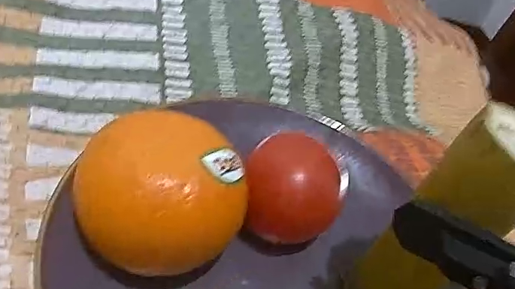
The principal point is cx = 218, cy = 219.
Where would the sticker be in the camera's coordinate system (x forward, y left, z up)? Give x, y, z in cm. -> (16.7, 0.0, 1.4)
